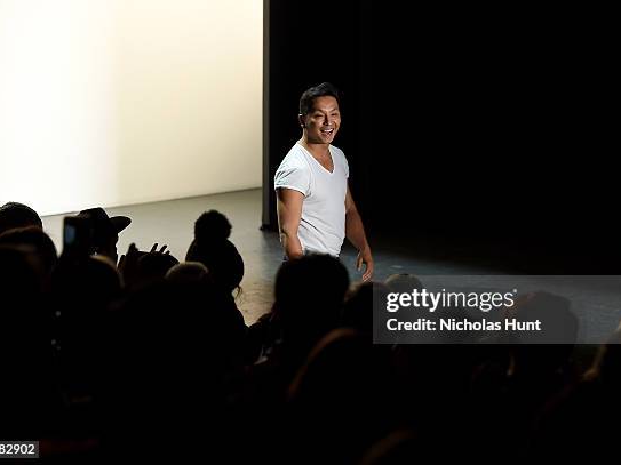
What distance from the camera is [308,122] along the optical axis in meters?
8.77

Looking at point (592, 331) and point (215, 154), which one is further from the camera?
point (215, 154)

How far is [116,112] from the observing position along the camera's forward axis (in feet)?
72.3

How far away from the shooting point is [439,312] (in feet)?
19.0

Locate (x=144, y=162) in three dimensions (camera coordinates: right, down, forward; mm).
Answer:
(-1665, -701, 23078)

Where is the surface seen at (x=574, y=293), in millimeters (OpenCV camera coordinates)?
(1597, 366, 13891)

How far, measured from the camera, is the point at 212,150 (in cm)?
2484

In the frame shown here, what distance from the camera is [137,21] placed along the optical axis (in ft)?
72.6

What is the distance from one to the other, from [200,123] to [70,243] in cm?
1832

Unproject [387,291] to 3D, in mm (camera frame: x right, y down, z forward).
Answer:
(199, 154, 5965)

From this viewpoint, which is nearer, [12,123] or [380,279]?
[380,279]

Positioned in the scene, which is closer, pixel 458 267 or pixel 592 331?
pixel 592 331

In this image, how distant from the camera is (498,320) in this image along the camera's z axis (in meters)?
6.05

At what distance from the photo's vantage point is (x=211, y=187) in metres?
25.0

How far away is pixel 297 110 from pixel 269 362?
13.8 meters

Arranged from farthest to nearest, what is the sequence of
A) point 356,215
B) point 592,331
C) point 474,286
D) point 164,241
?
1. point 164,241
2. point 474,286
3. point 592,331
4. point 356,215

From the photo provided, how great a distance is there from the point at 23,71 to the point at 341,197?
11.4 meters

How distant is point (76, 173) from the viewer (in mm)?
21546

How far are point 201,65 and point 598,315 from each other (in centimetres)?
1183

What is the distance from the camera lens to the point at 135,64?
877 inches

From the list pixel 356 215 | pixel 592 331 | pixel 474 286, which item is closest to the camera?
pixel 356 215

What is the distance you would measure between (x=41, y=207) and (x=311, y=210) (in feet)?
40.7

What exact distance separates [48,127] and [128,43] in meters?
1.63
